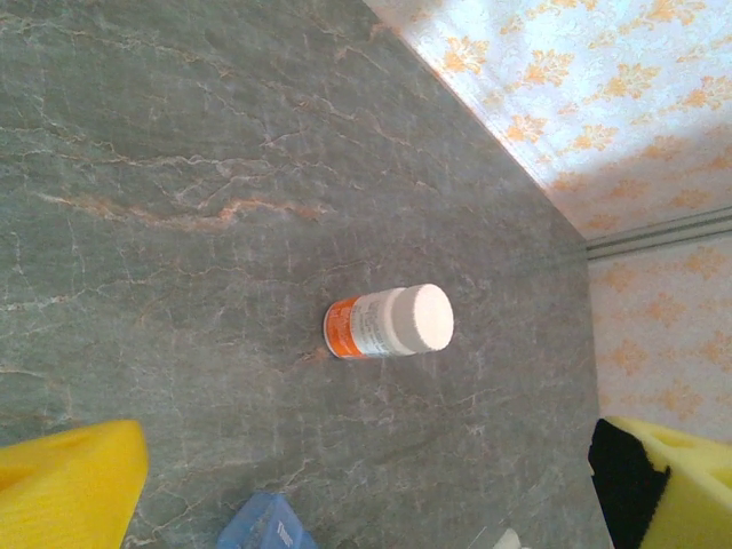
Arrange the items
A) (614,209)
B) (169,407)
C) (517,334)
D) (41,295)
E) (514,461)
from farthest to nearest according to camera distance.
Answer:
(614,209)
(517,334)
(514,461)
(169,407)
(41,295)

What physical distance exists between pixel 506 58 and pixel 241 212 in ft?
1.205

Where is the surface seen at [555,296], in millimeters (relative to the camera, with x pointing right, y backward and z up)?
(280, -644, -31)

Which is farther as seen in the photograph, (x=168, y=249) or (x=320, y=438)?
(x=320, y=438)

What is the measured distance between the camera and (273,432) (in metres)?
0.274

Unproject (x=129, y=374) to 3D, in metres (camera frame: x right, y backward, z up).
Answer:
(-0.115, -0.222, -0.049)

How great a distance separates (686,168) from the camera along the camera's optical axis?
24.34 inches

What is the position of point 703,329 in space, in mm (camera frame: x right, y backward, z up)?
(516, -669, -82)

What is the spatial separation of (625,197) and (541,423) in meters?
0.390

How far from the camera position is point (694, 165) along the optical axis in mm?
609

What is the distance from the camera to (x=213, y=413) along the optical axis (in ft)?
0.817

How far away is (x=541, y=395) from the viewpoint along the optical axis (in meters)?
0.548

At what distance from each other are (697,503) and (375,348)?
226 millimetres

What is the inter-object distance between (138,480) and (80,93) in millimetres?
219

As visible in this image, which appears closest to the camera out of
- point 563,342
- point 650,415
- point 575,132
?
point 575,132

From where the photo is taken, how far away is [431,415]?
38.8cm

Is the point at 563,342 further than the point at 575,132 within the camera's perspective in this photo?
Yes

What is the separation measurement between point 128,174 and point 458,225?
1.090 ft

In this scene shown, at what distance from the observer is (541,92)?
1.724ft

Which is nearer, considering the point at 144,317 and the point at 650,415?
the point at 144,317

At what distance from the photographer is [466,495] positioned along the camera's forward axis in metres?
0.401

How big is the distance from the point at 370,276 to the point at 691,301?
0.605 m

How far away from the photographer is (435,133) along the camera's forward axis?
48.4 centimetres
